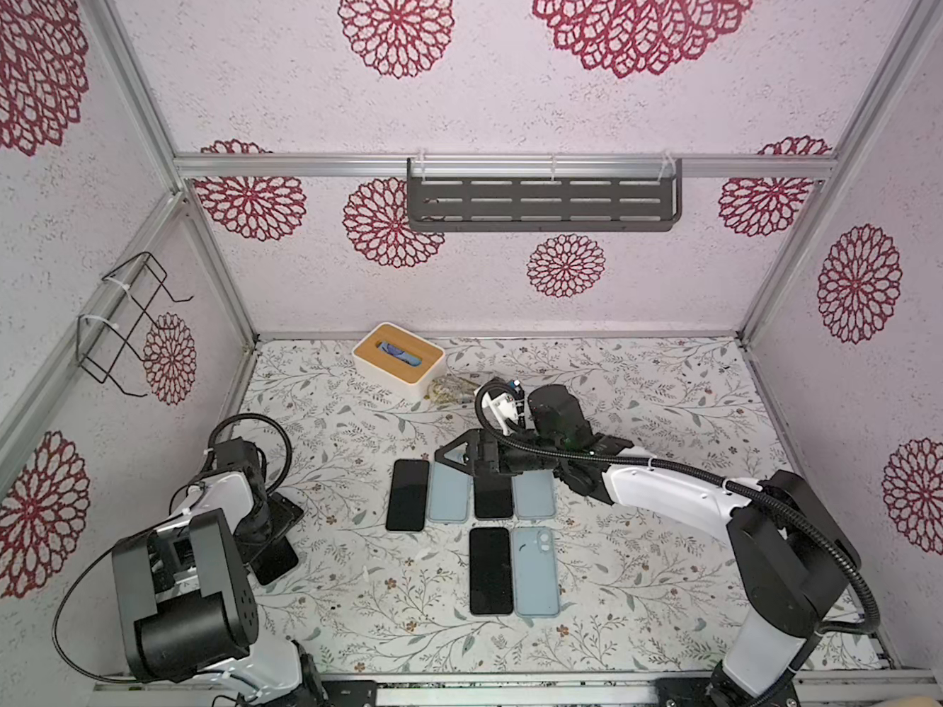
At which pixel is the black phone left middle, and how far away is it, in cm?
(408, 499), 96.3 cm
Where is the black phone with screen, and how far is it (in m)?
(492, 587), 0.863 m
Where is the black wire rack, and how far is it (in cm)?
(101, 342), 73.9 cm
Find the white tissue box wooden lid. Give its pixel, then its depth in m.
(390, 358), 1.121 m
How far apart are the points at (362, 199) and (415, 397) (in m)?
0.402
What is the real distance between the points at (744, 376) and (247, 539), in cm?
104.6
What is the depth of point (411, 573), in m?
0.888
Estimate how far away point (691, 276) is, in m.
1.167
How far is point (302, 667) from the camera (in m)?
0.671
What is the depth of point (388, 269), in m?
1.141
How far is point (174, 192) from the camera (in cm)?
94.8
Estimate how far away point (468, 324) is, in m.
1.262
